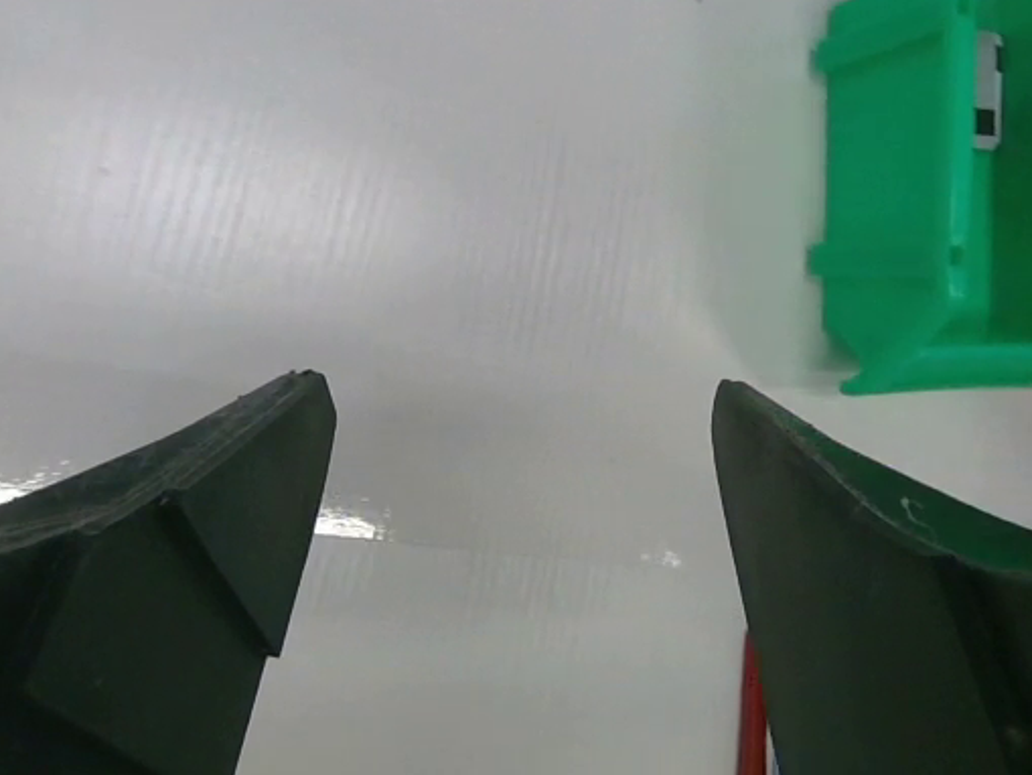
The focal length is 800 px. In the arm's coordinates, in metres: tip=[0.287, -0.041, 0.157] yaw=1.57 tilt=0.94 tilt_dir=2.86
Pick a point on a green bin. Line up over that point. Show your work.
Green bin: at (1010, 232)
Going straight down, the gripper lands at: (391, 345)
Error right in the picture ≈ 0.291 m
Error up in the picture ≈ 0.051 m
Picture right, in the arm's axes = (cos(yaw), sin(yaw)) = (cos(1.57), sin(1.57)) = (0.001, 1.000)
Picture up, in the arm's axes = (-sin(yaw), cos(yaw)) = (-1.000, 0.001)
Move = error right × picture right + error up × picture up = 0.291 × (0.001, 1.000) + 0.051 × (-1.000, 0.001) = (-0.051, 0.291) m
Target = tip + move = (0.287, -0.041) + (-0.051, 0.291) = (0.236, 0.250) m
Distance to move = √((-0.051)² + 0.291²) = 0.295 m
Lined up before the move (within 0.02 m)? 0.295 ≥ 0.02, so no
